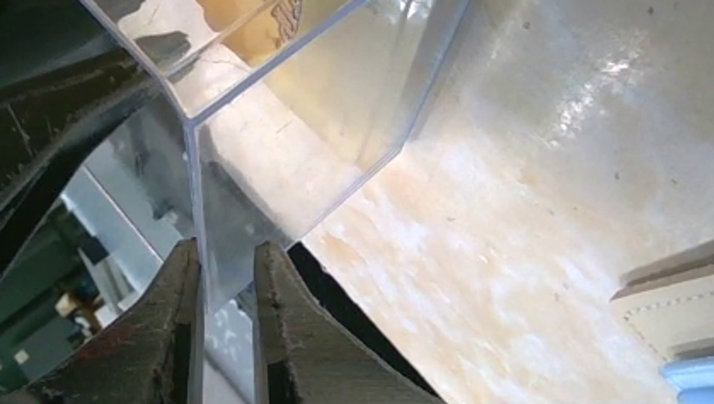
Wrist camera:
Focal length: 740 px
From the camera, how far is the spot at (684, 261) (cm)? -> 13.7 centimeters
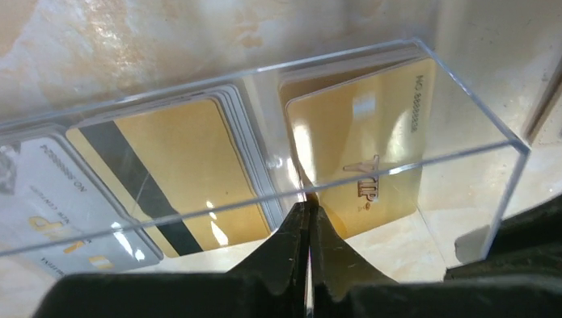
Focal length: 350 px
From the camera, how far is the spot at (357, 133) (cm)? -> 13.3 centimeters
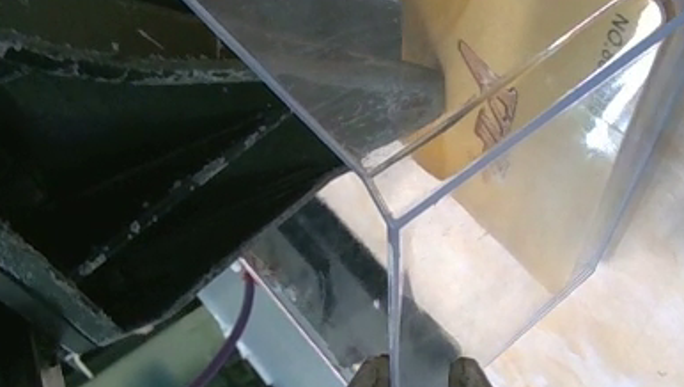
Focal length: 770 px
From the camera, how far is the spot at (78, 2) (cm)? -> 11.3 centimeters
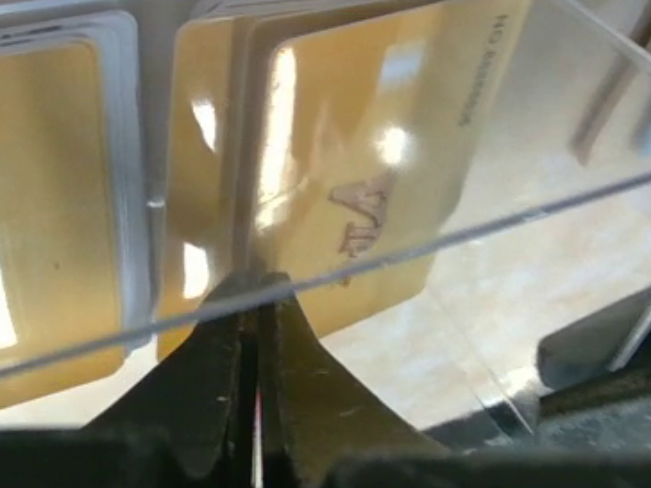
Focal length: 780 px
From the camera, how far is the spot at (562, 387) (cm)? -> 15.8 centimeters
